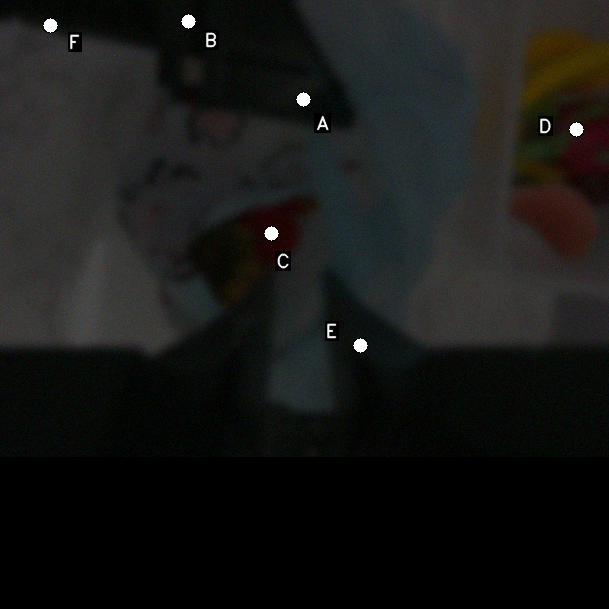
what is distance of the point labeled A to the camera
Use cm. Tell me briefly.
Looks like 18.6 cm.

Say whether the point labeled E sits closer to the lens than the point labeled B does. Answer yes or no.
yes

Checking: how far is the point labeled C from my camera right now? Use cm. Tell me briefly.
Its depth is about 36.3 cm.

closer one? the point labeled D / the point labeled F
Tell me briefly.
The point labeled F is nearer.

